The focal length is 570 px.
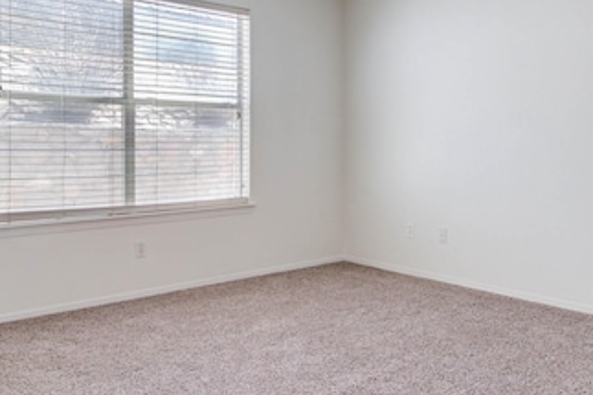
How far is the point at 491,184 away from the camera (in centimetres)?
403

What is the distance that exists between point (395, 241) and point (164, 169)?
1970 mm

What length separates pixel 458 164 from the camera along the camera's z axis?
13.9ft

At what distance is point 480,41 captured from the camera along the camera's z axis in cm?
400

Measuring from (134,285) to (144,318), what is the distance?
1.61 feet

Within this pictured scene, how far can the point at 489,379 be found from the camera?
2589 millimetres

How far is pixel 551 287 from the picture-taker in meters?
3.74

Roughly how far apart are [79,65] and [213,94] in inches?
40.1

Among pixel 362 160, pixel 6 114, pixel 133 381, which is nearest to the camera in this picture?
pixel 133 381

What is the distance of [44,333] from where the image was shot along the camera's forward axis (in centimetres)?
325

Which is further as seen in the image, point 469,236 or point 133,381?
point 469,236

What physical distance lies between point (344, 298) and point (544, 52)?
212cm

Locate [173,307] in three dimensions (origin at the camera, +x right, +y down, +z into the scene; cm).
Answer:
(-78, 69, 373)

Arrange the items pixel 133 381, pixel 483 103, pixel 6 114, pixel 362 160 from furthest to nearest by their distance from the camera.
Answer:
pixel 362 160 → pixel 483 103 → pixel 6 114 → pixel 133 381

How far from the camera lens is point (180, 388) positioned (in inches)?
99.7

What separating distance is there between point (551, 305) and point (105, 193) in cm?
299

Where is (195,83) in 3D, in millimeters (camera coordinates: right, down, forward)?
(-744, -850, 4152)

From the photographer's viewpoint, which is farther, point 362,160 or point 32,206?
point 362,160

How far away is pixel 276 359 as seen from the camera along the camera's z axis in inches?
112

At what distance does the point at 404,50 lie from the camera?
177 inches

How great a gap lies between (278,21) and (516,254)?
8.39 ft

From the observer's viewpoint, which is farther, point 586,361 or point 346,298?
point 346,298

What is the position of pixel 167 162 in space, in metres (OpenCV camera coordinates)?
(-0.91, -0.26, 4.07)
